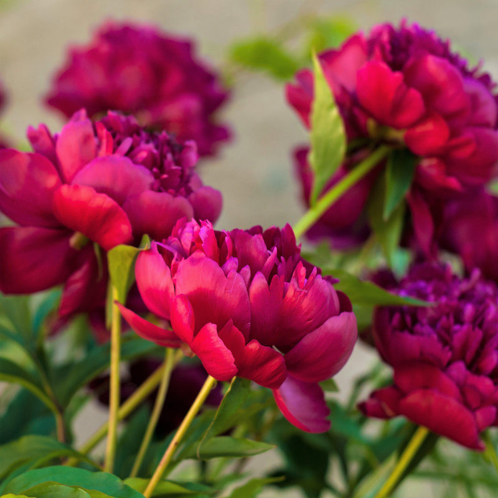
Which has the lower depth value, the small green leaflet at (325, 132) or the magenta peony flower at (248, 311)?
the magenta peony flower
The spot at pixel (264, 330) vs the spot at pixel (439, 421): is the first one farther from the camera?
nope
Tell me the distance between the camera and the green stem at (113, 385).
50.7 cm
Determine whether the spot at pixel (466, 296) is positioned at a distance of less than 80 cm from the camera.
yep
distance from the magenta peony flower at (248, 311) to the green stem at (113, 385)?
12.2 cm
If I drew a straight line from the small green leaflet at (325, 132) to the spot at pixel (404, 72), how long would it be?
6.0 cm
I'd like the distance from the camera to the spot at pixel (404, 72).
55.4 cm
